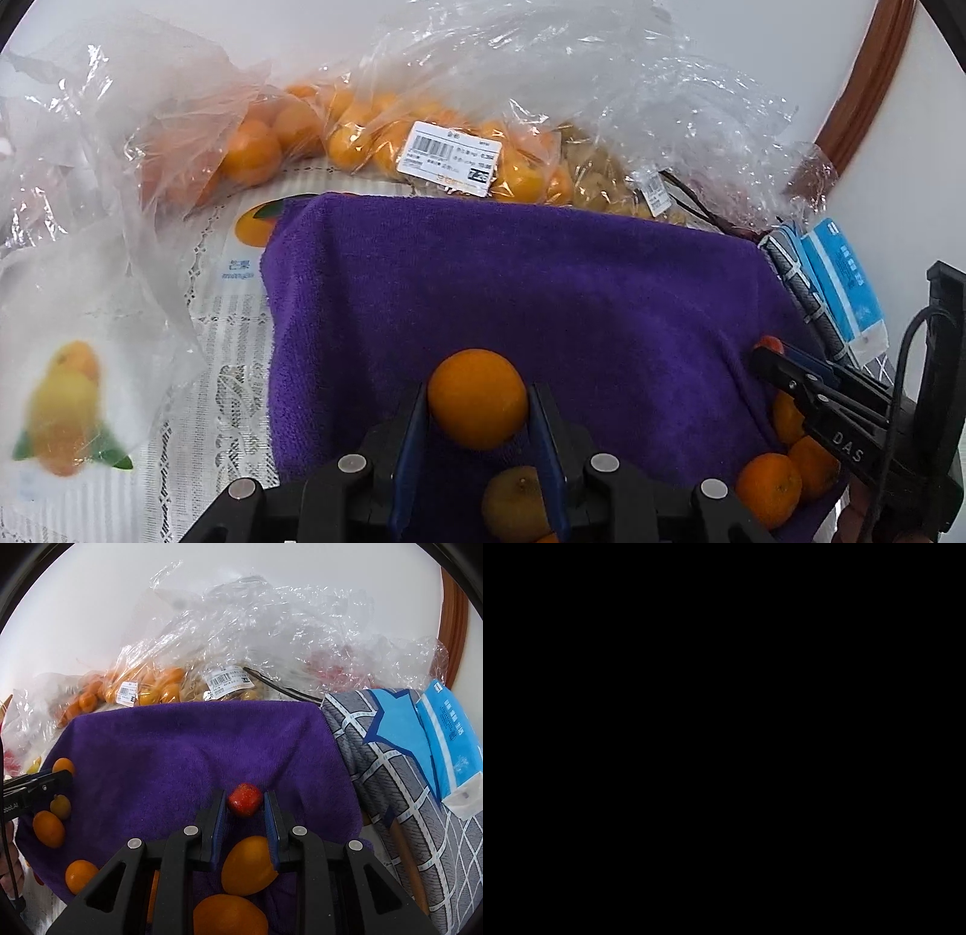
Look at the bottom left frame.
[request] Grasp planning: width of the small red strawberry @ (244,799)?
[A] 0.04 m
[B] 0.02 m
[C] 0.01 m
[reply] B
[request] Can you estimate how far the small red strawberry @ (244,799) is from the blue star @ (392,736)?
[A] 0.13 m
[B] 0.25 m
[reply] A
